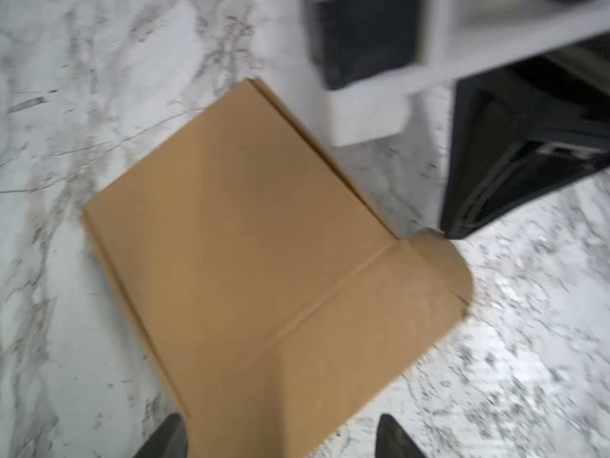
Could you tell me how far to the left or right the cardboard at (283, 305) is from the fingers? Use a full sentence. The lateral move that lines the hand up with the cardboard is 0.005 m right.
How far does the TCP still need to travel forward to reach the level of the cardboard? Use a full sentence. The along-axis distance from the fingertips to the cardboard works out to 0.074 m.
